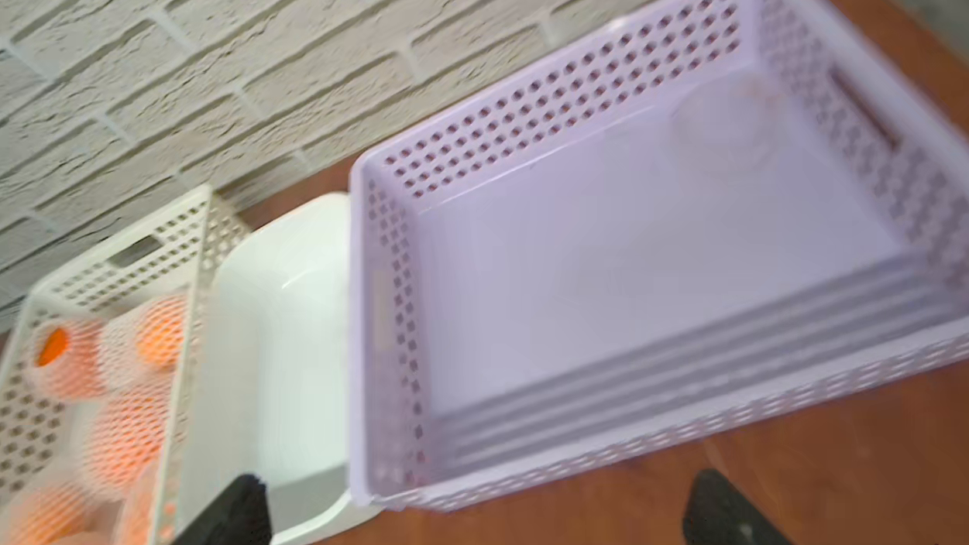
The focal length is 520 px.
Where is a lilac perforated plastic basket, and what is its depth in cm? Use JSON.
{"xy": [699, 231], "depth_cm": 35.7}
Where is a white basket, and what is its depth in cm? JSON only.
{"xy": [166, 255], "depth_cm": 56.0}
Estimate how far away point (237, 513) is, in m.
0.085
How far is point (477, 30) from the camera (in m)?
0.504
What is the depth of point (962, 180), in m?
0.231
